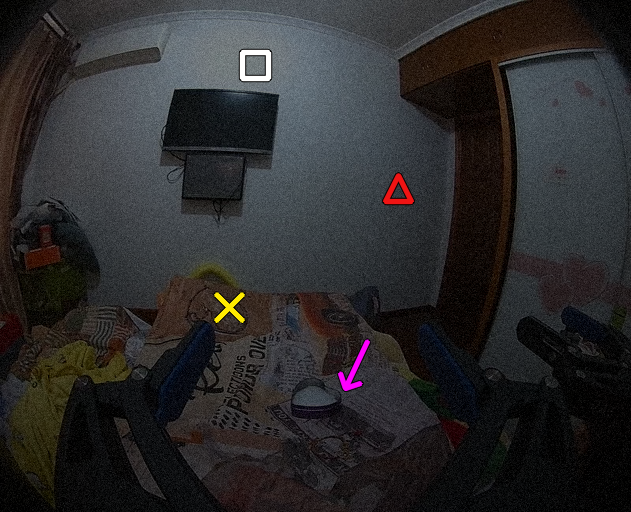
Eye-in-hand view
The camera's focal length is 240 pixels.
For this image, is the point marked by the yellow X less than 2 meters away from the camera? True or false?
True.
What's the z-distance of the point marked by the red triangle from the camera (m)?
Approximately 1.92 meters.
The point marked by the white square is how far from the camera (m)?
Approximately 1.32 meters.
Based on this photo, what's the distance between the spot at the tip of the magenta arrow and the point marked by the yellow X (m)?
Approximately 0.50 meters.
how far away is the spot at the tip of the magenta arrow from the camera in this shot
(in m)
Approximately 0.48 meters.
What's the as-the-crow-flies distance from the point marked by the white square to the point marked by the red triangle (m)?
Approximately 1.53 meters.
